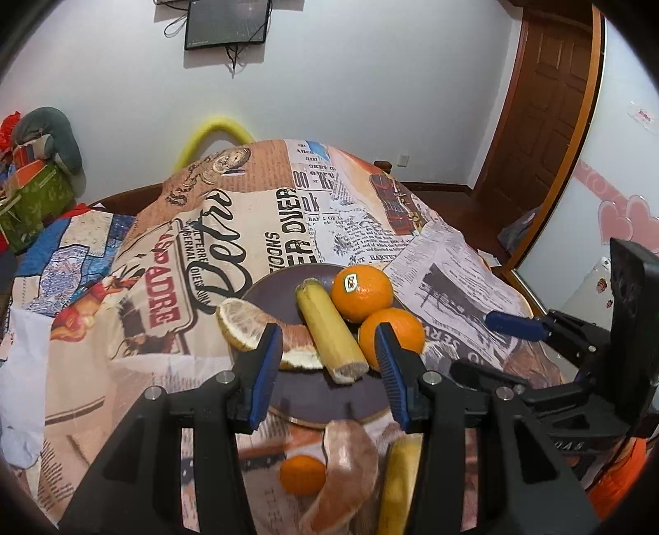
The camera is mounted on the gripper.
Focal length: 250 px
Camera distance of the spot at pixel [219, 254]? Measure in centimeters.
34.3
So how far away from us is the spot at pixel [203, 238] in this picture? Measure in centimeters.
34.5
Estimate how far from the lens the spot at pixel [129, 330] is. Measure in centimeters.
20.7
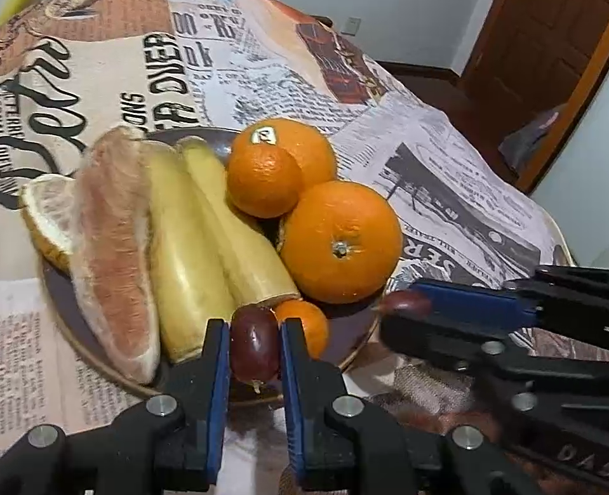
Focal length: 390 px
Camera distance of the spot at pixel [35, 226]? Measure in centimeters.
15.6
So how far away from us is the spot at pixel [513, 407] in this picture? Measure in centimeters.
9.4
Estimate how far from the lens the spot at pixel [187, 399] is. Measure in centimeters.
8.1
